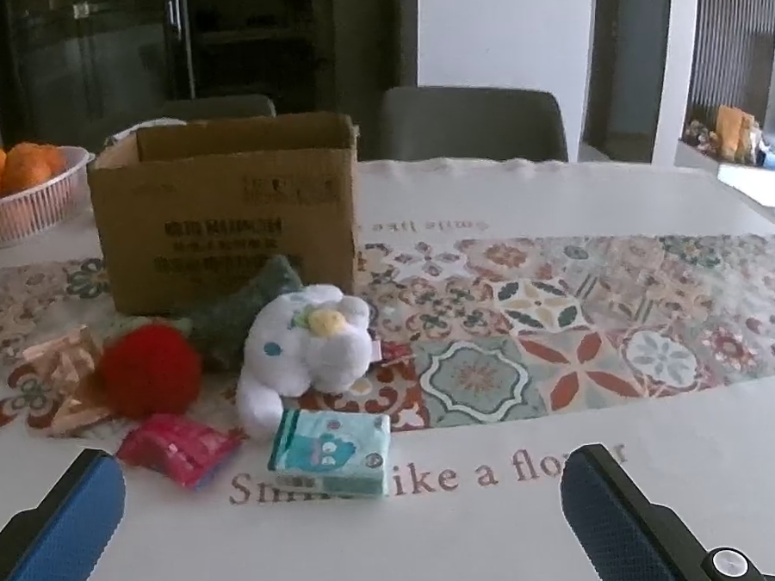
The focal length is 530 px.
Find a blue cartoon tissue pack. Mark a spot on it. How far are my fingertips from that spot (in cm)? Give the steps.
Where the fingertips would meet: at (345, 443), depth ~ 12.9 cm
Blue cartoon tissue pack: at (321, 452), depth ~ 31.4 cm
Forward = object depth - fingertip depth = 31.4 - 12.9 = 18.5 cm
Right of the fingertips ~ -1.3 cm
Down from the fingertips ~ 5.8 cm
Total distance = sqrt(forward**2 + right**2 + down**2) = sqrt(18.5**2 + (-1.3)**2 + 5.8**2) = 19.4 cm
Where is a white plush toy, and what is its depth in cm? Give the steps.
Location: (306, 336)
Edge pixels: (237, 387), (369, 309)
Size in pixels = sqrt((369 - 237)**2 + (387 - 309)**2) = 153 px
Real size ~ 10.9 cm
Distance from the camera = focal length * real size / size in pixels = 530 * 10.9 / 153 = 37.8 cm
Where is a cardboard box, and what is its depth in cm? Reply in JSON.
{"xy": [196, 204], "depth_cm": 42.9}
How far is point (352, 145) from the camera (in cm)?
42.1
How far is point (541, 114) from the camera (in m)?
0.92
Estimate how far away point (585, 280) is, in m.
0.53
